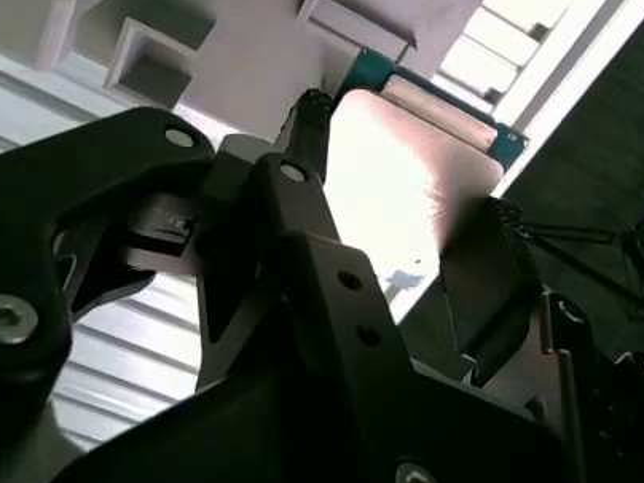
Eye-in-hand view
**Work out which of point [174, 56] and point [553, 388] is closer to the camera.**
point [553, 388]

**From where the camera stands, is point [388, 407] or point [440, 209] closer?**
point [388, 407]

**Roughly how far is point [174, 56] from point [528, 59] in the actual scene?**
0.181m

